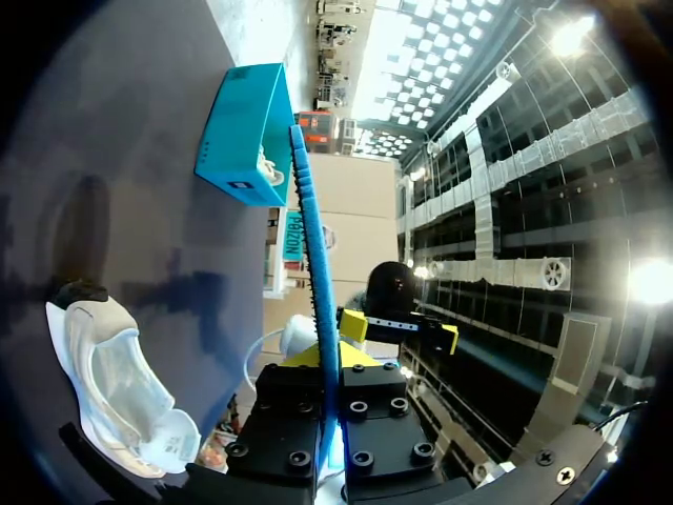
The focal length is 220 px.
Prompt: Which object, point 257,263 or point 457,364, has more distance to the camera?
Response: point 457,364

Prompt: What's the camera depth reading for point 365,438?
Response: approx. 0.05 metres

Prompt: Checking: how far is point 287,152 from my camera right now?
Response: approx. 0.72 metres

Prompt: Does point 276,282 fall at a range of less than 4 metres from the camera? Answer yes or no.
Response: yes

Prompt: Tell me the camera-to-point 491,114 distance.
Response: approx. 3.70 metres

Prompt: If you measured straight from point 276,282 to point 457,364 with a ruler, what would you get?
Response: approx. 5.43 metres

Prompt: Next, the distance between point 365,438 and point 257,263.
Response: approx. 0.92 metres

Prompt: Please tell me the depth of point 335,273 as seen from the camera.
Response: approx. 2.37 metres

